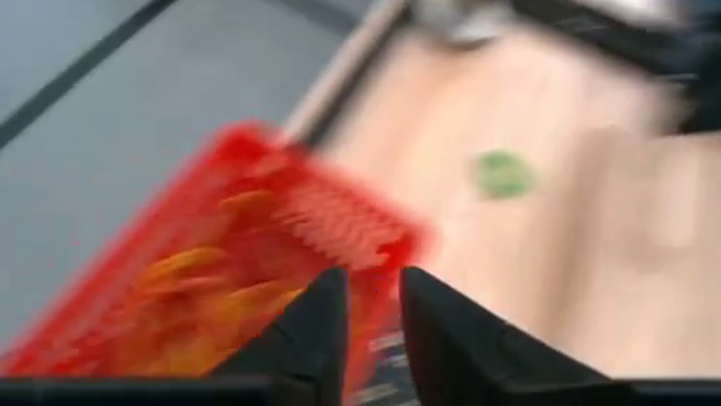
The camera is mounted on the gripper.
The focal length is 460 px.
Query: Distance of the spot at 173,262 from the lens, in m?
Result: 0.22 m
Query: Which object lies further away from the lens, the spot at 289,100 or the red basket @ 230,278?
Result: The spot at 289,100
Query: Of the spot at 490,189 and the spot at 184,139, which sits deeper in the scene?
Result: The spot at 184,139
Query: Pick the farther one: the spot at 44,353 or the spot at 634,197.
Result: The spot at 634,197
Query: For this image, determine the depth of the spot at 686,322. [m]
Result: 0.43 m
